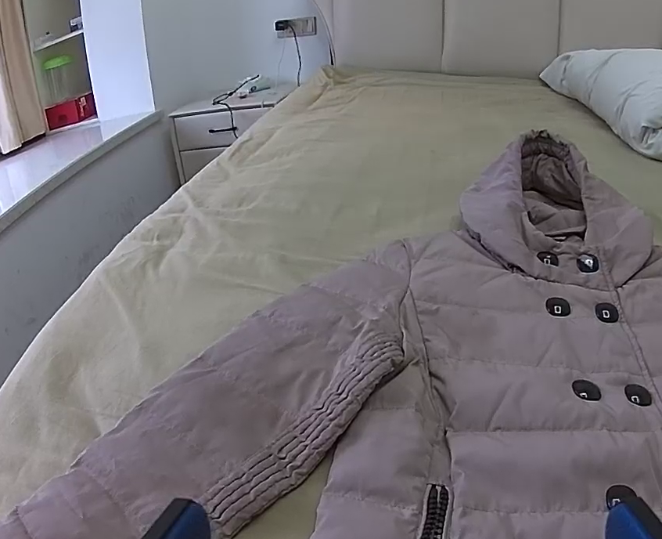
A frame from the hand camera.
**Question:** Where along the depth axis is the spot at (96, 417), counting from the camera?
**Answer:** ~0.381 meters

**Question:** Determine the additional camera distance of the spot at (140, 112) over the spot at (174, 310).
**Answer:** ~1.468 meters

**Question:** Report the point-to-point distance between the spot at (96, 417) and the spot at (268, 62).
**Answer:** ~2.025 meters

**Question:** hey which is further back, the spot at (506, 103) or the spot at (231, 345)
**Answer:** The spot at (506, 103)

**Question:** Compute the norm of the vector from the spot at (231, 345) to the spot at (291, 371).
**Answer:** ~0.066 meters

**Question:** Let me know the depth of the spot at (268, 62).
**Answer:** ~2.086 meters

